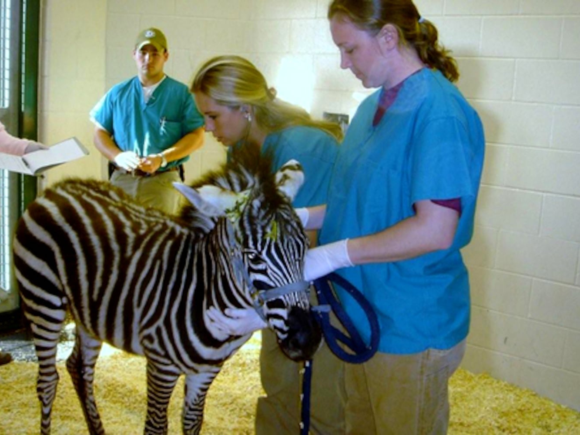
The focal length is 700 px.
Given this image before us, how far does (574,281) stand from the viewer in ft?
12.1

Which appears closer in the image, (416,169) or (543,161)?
(416,169)

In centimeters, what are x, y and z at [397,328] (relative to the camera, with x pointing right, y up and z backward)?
(28, -29, -183)

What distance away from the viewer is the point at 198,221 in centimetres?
244

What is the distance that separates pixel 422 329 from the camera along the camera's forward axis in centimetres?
182

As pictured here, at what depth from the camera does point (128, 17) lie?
4857 millimetres

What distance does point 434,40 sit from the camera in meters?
1.91

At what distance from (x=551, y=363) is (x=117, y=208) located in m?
2.54

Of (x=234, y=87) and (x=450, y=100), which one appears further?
(x=234, y=87)

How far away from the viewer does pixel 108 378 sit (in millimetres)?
3855

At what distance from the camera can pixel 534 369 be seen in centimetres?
391

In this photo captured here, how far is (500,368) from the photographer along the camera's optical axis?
4060 mm

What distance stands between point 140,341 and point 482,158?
134 centimetres

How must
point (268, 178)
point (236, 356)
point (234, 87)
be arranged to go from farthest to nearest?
point (236, 356)
point (234, 87)
point (268, 178)

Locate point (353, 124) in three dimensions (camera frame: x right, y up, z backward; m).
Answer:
(0.19, 0.28, -2.11)

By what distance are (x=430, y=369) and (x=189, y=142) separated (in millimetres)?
2962

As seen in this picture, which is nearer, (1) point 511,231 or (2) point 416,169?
(2) point 416,169

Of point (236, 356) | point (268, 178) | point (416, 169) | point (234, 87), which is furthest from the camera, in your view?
point (236, 356)

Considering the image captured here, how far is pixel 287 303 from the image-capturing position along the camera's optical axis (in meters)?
1.98

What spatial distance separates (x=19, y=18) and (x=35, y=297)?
2.46 meters

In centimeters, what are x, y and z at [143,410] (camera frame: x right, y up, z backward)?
(-74, -98, -351)

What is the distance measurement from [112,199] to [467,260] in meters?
2.21

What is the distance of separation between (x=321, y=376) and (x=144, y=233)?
2.77 feet
